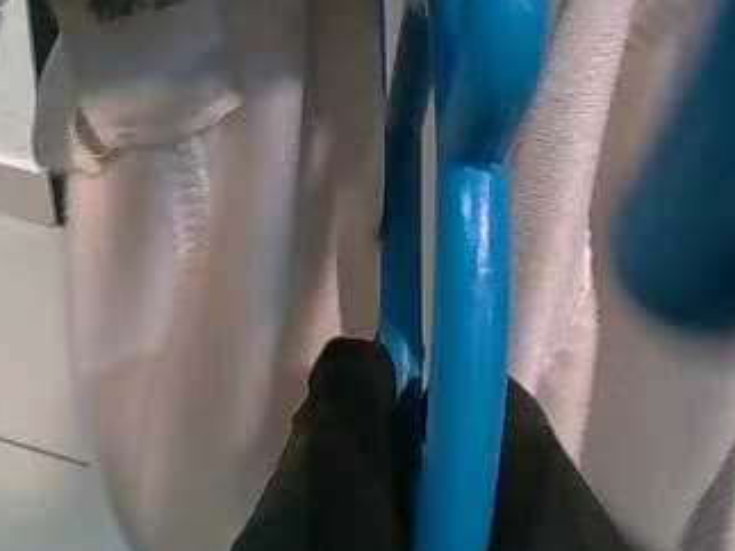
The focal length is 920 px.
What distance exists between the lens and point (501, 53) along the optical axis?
6.5cm

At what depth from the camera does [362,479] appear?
71 millimetres

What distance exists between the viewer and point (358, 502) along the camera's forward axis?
6.9 centimetres

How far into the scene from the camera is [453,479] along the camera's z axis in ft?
0.215

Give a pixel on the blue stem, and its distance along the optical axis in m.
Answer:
(476, 313), 0.065 m
